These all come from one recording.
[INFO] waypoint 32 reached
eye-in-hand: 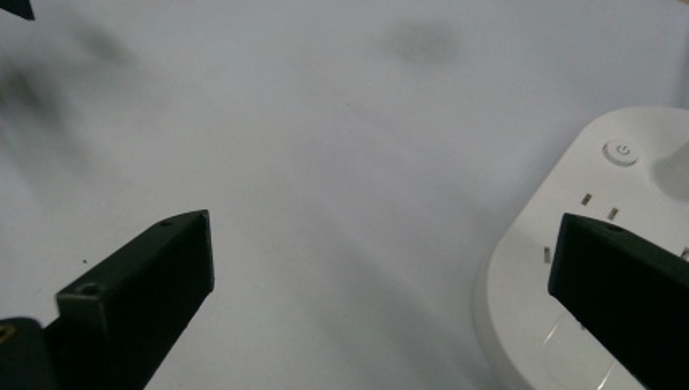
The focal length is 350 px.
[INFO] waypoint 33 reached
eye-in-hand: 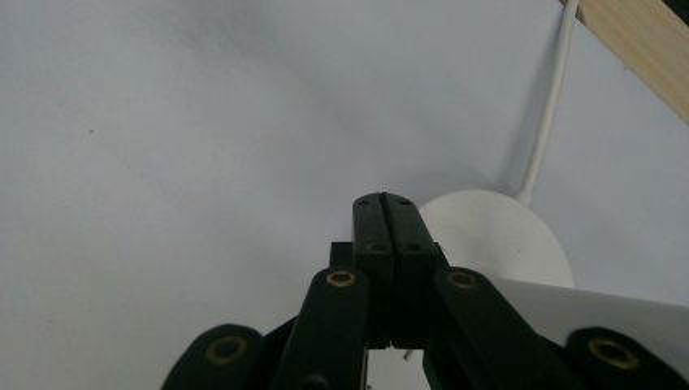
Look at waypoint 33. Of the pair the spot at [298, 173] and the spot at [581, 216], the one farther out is the spot at [581, 216].
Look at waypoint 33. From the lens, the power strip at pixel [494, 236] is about 172 millimetres away.
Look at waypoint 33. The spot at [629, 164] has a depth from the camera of 218 millimetres.
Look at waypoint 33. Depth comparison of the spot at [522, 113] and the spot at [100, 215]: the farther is the spot at [522, 113].
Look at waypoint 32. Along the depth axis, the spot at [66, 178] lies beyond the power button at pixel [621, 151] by 73 millimetres.
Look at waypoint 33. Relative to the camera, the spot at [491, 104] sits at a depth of 205 millimetres.
